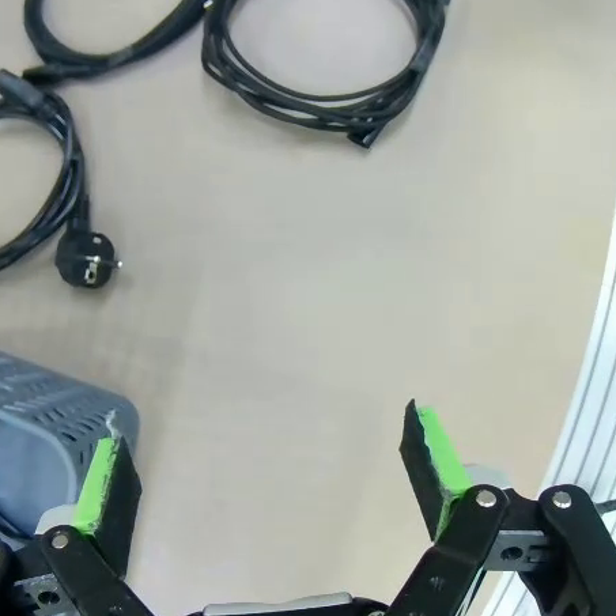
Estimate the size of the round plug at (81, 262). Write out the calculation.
True span ≈ 4.0 cm
Edges: (66, 280), (106, 235)
Apparent span = sqrt((106 - 66)^2 + (280 - 235)^2) = 60 px
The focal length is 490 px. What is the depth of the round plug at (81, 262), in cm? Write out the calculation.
Depth = focal length * true span / apparent span = 490 * 4.0 / 60 = 32.7 cm
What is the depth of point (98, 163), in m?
0.333
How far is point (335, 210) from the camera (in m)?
0.324
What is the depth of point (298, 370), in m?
0.329
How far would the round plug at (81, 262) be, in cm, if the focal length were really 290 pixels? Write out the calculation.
Depth = focal length * true span / apparent span = 290 * 4.0 / 60 = 19.3 cm
